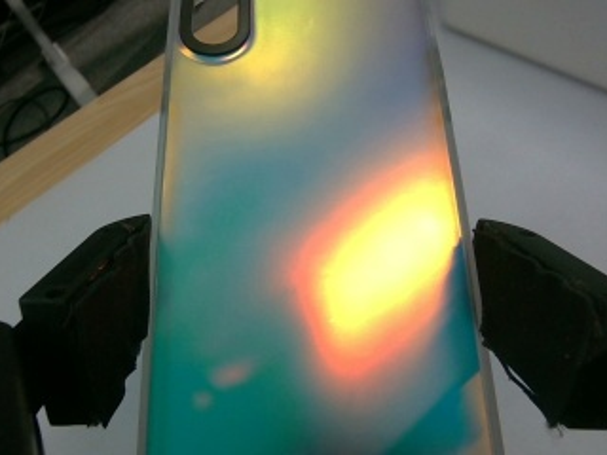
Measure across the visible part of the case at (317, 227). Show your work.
Physical span: about 6.4 cm
Edges: (154, 227), (461, 227)
Apparent span = 461 - 154 = 307 px
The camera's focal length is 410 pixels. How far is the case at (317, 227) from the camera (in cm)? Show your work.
Depth = focal length * physical span / apparent span = 410 * 6.4 / 307 = 8.5 cm
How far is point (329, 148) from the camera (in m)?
0.089
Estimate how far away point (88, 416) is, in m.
0.073
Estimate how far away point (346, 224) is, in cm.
8.5
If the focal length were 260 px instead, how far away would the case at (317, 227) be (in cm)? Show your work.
Depth = focal length * physical span / apparent span = 260 * 6.4 / 307 = 5.4 cm
